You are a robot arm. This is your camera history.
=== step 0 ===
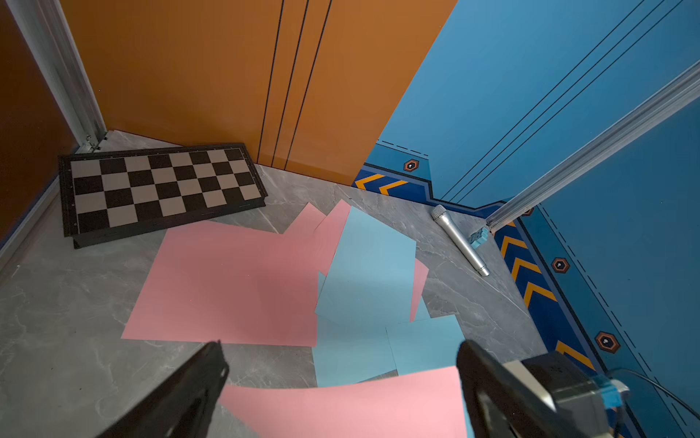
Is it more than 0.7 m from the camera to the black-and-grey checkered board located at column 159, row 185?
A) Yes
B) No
B
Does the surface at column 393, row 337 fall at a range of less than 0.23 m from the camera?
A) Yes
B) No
B
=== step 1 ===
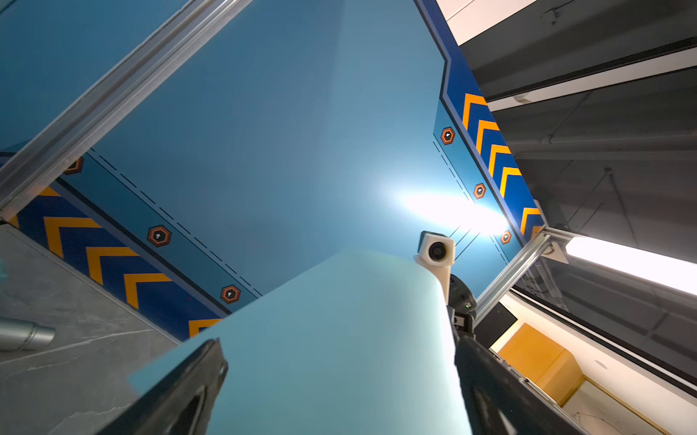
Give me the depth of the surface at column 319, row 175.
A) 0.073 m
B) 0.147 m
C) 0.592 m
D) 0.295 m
C
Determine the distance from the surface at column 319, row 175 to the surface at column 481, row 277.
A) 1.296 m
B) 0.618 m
B
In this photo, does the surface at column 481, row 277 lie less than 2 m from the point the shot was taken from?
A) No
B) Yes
B
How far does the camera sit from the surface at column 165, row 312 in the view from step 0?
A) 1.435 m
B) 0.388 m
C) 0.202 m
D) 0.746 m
B
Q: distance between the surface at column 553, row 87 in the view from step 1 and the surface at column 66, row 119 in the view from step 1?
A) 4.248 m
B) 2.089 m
B
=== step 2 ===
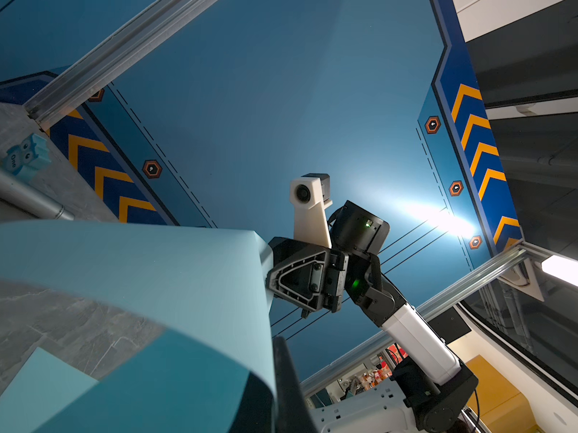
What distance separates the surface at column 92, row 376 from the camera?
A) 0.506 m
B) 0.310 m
B
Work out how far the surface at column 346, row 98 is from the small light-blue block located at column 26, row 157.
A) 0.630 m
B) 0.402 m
A
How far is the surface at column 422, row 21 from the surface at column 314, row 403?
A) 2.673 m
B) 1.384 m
B
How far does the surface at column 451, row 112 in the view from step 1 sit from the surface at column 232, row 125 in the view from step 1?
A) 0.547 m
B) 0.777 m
A
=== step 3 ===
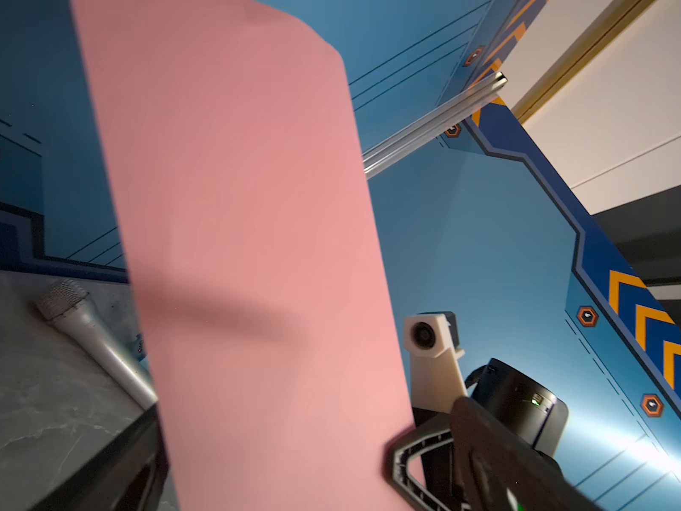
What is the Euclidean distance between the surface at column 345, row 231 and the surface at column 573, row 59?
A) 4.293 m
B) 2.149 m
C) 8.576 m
B
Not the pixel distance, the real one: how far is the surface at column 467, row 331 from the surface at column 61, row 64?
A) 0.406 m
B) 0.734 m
B
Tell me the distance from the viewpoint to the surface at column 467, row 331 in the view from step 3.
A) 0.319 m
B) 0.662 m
B
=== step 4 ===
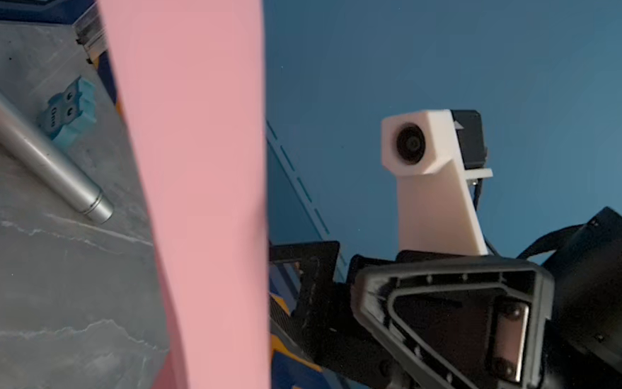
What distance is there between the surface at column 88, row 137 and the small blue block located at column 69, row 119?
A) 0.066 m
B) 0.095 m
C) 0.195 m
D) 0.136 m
B
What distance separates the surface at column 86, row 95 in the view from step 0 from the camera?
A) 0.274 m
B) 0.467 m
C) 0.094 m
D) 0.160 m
B
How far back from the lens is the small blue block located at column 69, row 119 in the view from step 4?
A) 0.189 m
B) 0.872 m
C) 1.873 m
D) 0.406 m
D
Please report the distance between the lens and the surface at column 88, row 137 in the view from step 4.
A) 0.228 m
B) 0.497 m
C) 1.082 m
B
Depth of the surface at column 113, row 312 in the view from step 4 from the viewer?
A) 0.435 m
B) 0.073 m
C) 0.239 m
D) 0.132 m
A
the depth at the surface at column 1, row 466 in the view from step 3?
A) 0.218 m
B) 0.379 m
A
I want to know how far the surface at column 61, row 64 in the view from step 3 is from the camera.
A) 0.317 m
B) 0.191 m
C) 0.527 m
B
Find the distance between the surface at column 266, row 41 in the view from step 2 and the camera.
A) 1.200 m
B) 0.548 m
B
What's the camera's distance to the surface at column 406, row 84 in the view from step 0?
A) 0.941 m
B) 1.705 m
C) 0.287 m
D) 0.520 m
D
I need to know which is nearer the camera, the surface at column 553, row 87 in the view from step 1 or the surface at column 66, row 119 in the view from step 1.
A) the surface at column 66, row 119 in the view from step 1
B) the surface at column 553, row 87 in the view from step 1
A
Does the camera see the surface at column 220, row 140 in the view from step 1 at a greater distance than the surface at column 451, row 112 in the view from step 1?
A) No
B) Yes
A
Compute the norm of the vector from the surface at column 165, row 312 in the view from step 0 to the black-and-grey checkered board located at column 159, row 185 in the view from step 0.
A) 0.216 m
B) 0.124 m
A
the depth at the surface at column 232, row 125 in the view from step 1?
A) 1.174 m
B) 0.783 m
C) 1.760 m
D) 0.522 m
D
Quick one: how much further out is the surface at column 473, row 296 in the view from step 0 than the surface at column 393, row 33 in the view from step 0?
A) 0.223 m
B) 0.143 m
A
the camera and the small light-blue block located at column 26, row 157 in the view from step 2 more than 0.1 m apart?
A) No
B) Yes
B
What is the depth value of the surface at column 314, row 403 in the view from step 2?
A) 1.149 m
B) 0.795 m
A
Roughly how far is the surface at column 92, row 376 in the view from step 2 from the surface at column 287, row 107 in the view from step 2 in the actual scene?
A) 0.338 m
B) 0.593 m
B
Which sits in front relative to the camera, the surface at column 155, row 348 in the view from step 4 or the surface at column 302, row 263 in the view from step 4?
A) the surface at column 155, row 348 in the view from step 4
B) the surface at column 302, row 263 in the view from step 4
B
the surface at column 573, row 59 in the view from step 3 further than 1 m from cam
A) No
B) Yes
B
